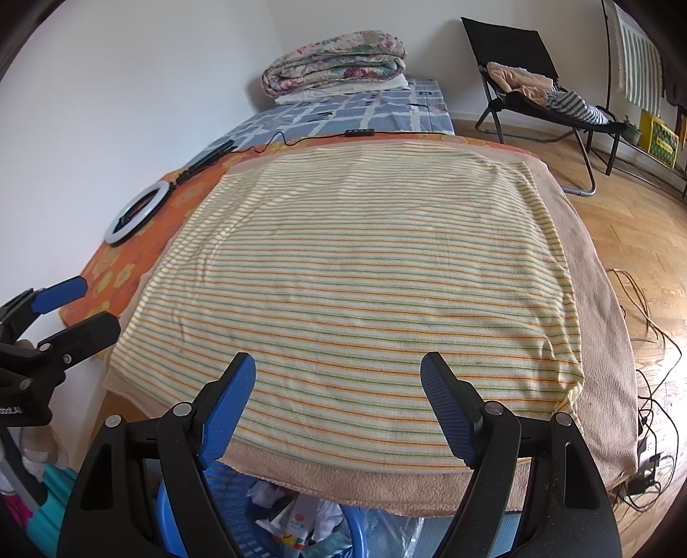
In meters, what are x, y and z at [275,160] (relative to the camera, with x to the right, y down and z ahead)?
(-0.122, -0.244, 0.467)

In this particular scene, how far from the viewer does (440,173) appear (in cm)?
35.2

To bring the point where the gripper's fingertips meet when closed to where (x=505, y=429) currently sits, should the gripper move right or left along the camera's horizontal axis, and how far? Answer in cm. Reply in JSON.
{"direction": "right", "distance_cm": 4.9}

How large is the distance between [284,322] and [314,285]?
49 mm

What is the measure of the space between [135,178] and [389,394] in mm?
1004

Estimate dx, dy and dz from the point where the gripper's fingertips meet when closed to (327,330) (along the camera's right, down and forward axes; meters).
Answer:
(-0.011, 0.003, 0.102)

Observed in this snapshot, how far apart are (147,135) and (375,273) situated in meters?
0.992

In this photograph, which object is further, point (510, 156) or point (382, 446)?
point (510, 156)

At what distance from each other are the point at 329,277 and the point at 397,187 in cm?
17.4

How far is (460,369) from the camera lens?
0.186 m

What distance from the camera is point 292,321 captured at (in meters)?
0.244

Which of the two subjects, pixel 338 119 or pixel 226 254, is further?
pixel 338 119

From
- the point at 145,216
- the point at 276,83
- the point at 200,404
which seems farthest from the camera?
the point at 276,83

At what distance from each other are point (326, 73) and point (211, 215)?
3.574 ft

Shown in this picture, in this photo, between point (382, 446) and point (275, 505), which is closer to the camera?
point (382, 446)

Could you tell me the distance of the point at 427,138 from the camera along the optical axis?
0.493 meters

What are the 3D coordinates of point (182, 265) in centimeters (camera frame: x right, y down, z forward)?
(-23.1, -3.0, 34.3)

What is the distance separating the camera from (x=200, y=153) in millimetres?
920

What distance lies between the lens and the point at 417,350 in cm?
20.3

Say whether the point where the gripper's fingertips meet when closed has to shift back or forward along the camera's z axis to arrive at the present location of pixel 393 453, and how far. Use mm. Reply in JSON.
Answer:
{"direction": "forward", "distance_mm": 30}

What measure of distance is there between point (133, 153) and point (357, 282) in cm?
94.3

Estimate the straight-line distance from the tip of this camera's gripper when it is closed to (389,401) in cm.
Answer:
8.6

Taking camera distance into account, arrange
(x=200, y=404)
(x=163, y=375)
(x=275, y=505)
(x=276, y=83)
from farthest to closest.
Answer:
(x=276, y=83)
(x=275, y=505)
(x=163, y=375)
(x=200, y=404)

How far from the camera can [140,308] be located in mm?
301

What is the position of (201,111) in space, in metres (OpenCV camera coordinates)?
(-0.606, -0.770, 0.868)

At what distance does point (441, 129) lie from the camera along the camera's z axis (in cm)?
55.2

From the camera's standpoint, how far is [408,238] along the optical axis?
284 mm
